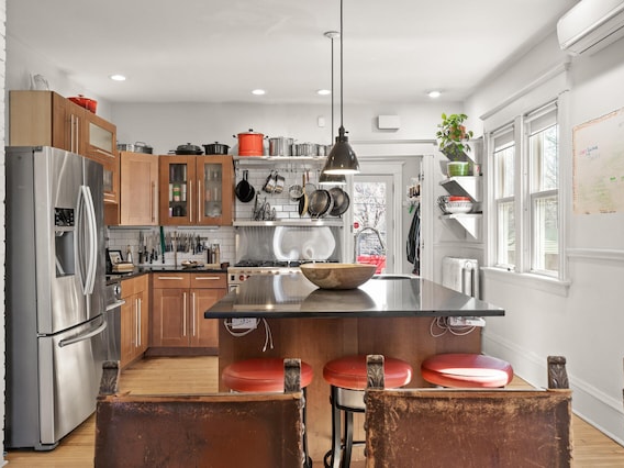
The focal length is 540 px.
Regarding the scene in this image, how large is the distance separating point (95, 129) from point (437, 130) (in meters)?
3.58

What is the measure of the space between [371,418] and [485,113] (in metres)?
4.64

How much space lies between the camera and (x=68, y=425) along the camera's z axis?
11.0ft

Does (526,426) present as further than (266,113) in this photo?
No

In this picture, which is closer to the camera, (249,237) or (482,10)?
(482,10)

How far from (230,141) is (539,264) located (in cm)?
351

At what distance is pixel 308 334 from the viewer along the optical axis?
271 centimetres

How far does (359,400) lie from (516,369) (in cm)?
264

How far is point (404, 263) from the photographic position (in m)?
6.72

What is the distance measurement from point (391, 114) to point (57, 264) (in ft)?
13.0

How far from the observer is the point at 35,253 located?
318cm

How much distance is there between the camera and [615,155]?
123 inches

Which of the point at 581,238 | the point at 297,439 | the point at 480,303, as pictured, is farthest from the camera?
the point at 581,238

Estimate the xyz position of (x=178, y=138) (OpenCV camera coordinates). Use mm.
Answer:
(-1487, -1059, 6054)

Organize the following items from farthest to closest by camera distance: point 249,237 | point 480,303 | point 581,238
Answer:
point 249,237
point 581,238
point 480,303

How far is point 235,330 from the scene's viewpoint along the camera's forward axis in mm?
2626

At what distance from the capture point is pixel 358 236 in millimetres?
6720

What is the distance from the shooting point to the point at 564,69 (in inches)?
146

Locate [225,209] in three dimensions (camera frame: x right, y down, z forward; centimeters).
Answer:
(-92, -26, 577)

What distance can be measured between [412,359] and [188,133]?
4206 millimetres

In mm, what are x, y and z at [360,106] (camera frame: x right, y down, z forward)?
(548, -1434, 6060)

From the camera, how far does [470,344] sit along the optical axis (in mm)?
2723

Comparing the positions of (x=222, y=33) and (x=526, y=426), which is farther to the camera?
(x=222, y=33)
